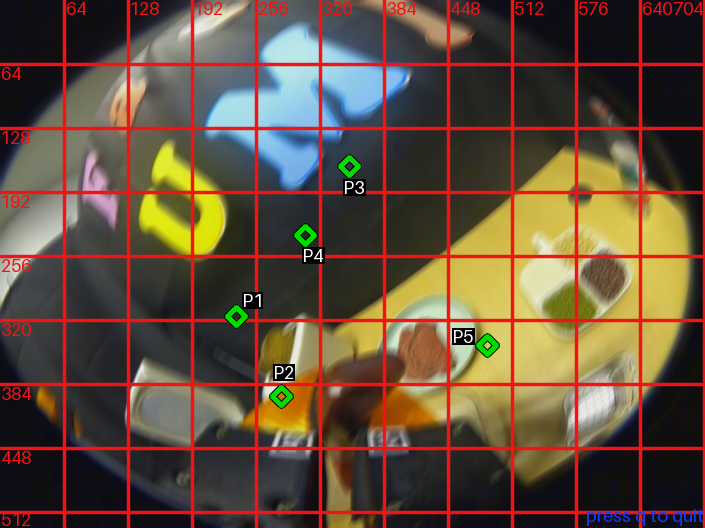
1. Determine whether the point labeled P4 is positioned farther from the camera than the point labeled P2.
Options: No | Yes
Yes
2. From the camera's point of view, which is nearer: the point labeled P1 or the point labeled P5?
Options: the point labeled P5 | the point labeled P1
the point labeled P5
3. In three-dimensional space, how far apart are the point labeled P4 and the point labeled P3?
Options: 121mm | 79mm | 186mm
186mm
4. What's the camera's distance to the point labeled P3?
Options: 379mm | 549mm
379mm
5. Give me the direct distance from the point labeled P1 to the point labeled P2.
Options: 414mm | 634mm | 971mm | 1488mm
634mm
